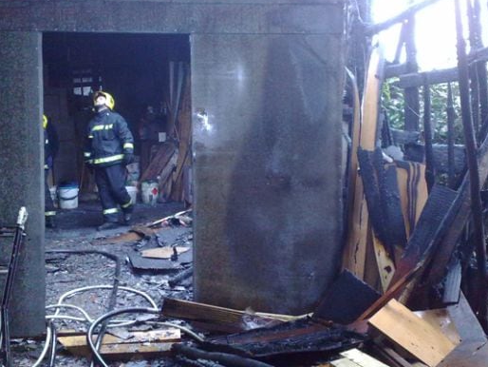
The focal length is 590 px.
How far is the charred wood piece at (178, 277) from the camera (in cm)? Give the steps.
Edges: (168, 285), (193, 269)
Actual size: about 32.0 cm
Size in the image = sqrt((193 - 168)^2 + (285 - 269)^2) = 30 px
Distance from the camera = focal length * actual size / size in the image = 590 * 32.0 / 30 = 629.3 cm
